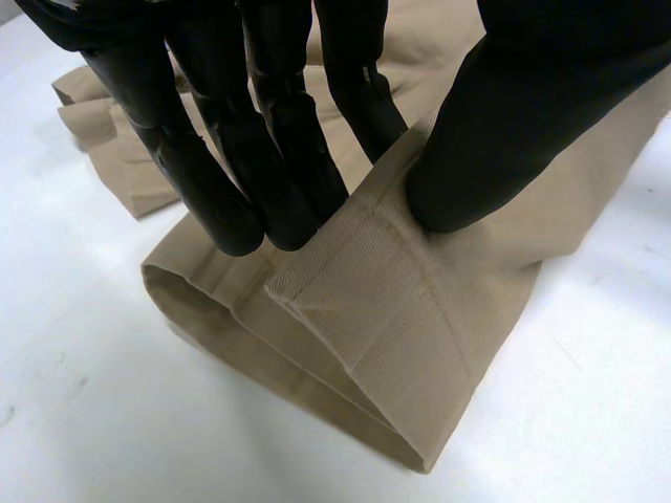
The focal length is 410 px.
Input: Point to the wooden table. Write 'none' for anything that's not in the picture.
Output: none
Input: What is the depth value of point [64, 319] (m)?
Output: Point [64, 319] sits about 0.239 m away.
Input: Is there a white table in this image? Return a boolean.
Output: true
